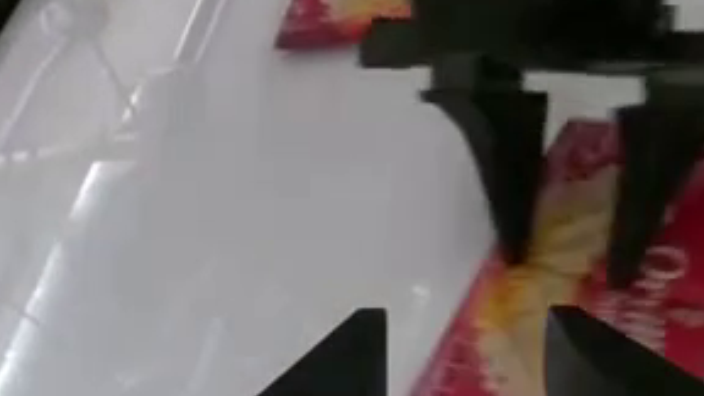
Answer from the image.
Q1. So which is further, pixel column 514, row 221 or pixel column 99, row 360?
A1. Pixel column 99, row 360.

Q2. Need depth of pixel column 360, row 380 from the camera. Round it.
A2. 8 cm.

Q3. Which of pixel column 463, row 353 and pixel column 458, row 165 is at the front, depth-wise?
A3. Pixel column 463, row 353.

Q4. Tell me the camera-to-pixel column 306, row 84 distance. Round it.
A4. 48 cm.

